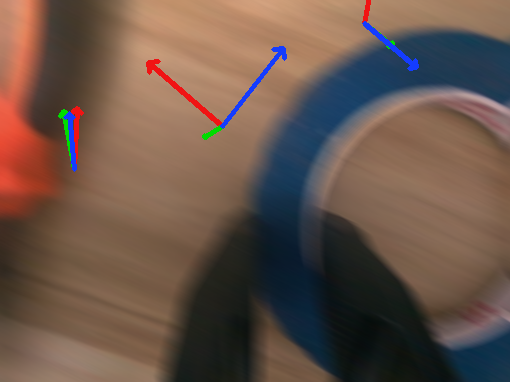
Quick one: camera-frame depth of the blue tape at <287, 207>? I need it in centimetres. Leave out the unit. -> 9.3
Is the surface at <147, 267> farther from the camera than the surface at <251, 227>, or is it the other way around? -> surface at <147, 267>
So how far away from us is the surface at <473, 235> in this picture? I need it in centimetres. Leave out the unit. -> 10.9
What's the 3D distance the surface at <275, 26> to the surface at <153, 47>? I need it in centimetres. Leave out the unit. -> 4.2
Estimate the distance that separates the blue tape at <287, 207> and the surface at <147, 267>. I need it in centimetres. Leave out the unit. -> 5.5
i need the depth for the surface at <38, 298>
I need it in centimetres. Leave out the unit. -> 11.2
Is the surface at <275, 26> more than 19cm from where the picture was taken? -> No.
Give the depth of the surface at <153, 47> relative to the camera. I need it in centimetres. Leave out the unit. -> 10.4
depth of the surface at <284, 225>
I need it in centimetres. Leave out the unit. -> 9.3
